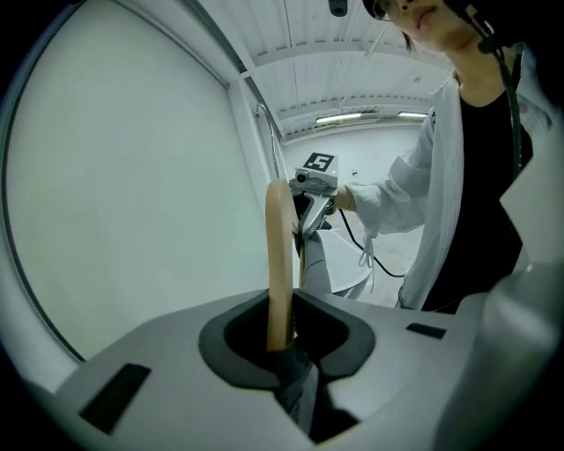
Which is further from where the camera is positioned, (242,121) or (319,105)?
(319,105)

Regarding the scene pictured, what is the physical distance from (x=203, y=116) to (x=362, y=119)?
4.639 metres

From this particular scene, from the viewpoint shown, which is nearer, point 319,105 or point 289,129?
point 319,105

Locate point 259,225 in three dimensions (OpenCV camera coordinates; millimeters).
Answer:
(-248, 13, 1448)

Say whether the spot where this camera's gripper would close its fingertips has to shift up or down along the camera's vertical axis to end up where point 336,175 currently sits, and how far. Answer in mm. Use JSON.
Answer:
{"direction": "up", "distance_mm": 147}

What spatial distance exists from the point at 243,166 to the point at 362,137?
4833 millimetres

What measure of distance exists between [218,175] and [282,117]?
9.408 ft

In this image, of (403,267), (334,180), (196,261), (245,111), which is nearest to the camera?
(334,180)

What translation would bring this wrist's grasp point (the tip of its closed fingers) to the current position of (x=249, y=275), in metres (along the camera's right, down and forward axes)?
(-0.266, 0.353, 0.902)

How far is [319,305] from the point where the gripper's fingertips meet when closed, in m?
0.035

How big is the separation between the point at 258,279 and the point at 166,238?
2.892 ft

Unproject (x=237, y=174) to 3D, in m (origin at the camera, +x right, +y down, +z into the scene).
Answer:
(-0.411, -0.463, 1.150)

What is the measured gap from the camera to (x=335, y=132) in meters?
3.688

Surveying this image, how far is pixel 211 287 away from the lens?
1.939ft

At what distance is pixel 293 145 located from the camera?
169.74 inches

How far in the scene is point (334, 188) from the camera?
0.250m

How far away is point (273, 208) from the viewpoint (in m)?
0.105

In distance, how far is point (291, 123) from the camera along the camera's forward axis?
3.291 meters

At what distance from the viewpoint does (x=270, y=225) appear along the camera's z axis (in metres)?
0.104

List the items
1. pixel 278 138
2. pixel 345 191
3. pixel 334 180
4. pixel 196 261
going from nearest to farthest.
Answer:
1. pixel 334 180
2. pixel 345 191
3. pixel 196 261
4. pixel 278 138

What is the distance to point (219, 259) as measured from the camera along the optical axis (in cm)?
71.3

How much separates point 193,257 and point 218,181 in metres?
0.544

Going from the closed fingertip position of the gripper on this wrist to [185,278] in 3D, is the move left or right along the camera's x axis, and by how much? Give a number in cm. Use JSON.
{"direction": "left", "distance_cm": 41.4}

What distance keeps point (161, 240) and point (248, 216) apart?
32.95 inches

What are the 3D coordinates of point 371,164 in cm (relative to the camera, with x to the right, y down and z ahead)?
(324.8, -220.6, 405.1)

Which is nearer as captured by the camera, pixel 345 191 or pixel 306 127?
pixel 345 191

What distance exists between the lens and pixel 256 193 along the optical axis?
1474 mm
